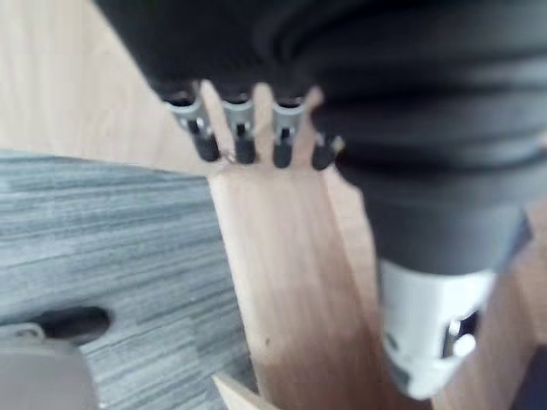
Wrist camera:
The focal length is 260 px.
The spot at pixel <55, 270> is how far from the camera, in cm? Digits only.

45.5

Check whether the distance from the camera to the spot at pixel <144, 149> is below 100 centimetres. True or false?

True

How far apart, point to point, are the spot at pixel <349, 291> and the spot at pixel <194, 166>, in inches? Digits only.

20.9

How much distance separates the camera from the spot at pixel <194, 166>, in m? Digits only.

0.537

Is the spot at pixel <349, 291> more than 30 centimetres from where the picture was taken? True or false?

True

